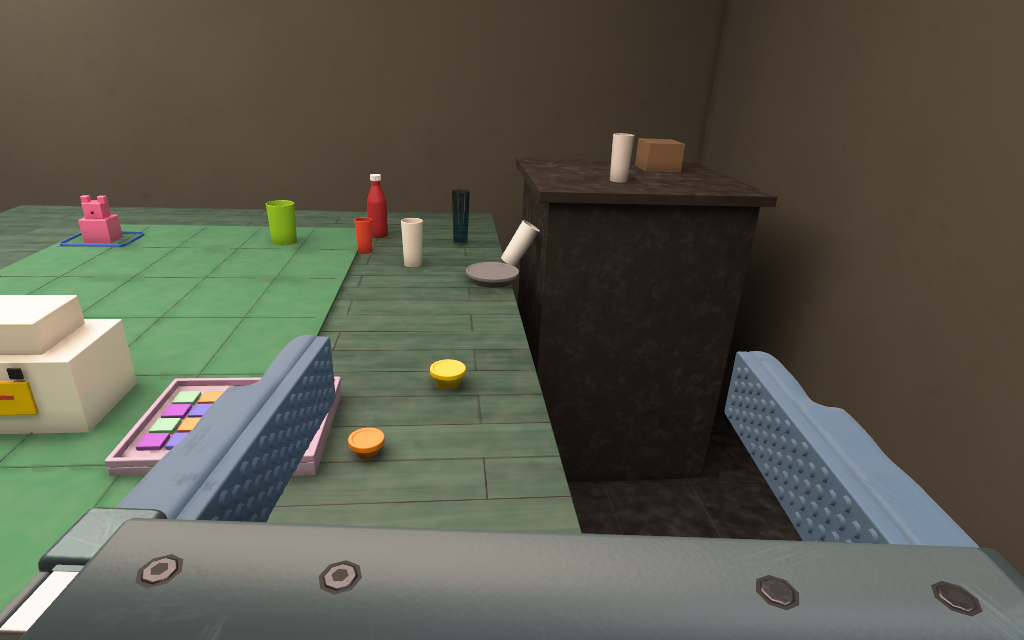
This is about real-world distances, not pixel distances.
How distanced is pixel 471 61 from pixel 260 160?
96.1cm

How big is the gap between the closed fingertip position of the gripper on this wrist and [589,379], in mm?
1662

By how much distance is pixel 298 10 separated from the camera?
7.235 ft

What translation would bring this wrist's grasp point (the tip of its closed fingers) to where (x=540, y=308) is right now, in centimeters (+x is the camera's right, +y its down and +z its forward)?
(7.8, -4.9, 154.5)

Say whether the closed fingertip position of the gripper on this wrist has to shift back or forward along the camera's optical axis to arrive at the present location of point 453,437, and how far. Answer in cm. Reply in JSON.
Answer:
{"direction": "forward", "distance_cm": 75.2}

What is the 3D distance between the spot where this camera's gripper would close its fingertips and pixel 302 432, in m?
0.06

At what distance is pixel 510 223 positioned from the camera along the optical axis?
2624 millimetres

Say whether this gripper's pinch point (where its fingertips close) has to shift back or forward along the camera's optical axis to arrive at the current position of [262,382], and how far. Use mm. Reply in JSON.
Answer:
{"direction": "back", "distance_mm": 30}

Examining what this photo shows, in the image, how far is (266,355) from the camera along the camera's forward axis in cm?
111.5

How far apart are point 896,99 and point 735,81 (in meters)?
0.91

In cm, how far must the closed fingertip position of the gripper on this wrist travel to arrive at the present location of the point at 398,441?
77.8

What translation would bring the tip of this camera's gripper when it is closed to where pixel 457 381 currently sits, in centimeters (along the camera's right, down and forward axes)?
(-10.3, 9.5, 87.8)

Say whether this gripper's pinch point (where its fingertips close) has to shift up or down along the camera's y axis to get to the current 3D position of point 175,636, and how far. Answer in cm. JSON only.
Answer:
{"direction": "down", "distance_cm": 1.7}

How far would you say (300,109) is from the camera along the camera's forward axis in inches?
92.35

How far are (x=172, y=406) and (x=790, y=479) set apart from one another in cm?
98.2

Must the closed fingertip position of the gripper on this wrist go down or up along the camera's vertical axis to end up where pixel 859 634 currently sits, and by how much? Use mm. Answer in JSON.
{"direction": "down", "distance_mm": 18}

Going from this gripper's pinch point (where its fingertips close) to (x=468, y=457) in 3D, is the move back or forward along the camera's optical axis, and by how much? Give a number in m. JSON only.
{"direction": "forward", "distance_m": 0.708}

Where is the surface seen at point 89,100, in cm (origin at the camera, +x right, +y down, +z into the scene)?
(-164.3, -85.3, 225.8)

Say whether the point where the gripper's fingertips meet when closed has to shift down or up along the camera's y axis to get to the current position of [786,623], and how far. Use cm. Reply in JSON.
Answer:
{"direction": "down", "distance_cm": 1.8}

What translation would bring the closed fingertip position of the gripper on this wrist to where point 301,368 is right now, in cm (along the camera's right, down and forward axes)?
(-5.7, -0.4, -2.2)
